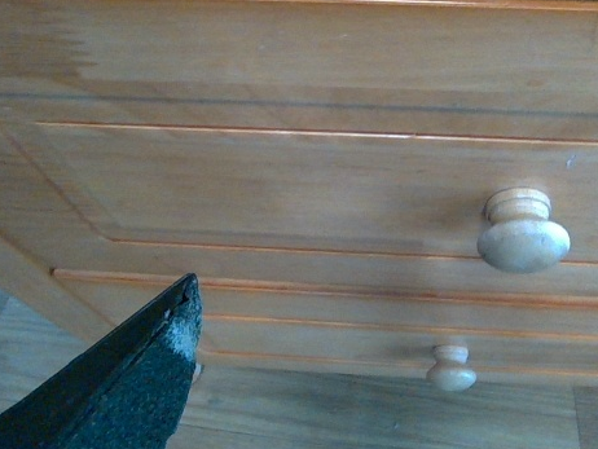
From the end effector fingertips to the drawer at [268, 179] it is 2.4 inches.
